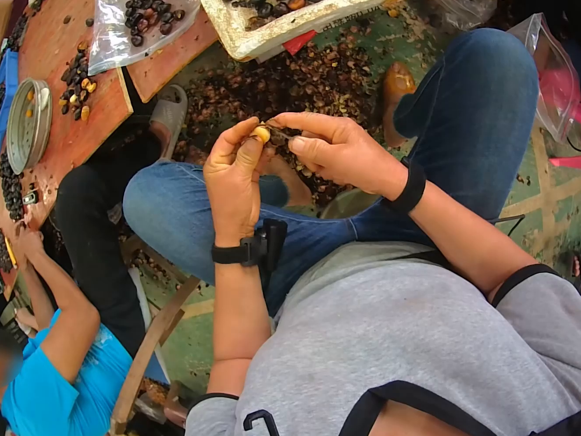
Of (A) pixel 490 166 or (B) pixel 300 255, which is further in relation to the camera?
(B) pixel 300 255

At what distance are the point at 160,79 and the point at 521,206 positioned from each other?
3.410 ft

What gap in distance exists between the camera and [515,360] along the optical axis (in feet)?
0.400

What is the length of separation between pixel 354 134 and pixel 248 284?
0.220 m

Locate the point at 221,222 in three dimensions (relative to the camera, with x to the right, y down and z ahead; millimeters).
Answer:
(-80, 5, 304)

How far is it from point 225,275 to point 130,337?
0.457 meters

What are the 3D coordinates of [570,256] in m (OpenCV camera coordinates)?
(0.954, 0.116, 0.536)

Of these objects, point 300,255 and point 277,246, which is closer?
point 277,246

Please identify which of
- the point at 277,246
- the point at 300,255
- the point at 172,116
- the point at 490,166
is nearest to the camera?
the point at 490,166

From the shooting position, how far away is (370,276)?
288 mm

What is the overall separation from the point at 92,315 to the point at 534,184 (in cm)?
130.2

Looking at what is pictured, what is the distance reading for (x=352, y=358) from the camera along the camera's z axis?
7.43 inches

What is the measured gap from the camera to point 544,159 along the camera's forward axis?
585mm

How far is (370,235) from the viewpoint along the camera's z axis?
1.248ft

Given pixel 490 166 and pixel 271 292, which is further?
pixel 271 292

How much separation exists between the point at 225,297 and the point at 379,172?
23.7cm

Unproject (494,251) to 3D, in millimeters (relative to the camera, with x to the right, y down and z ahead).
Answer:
(230, 35, 241)

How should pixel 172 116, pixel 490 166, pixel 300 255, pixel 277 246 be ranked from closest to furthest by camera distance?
pixel 490 166
pixel 277 246
pixel 300 255
pixel 172 116

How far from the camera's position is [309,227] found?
42.4cm

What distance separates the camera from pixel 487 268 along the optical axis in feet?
0.813

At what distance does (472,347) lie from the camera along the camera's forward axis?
14.4 centimetres

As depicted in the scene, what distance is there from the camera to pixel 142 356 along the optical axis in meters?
0.539

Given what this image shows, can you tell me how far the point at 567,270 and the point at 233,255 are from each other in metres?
1.048
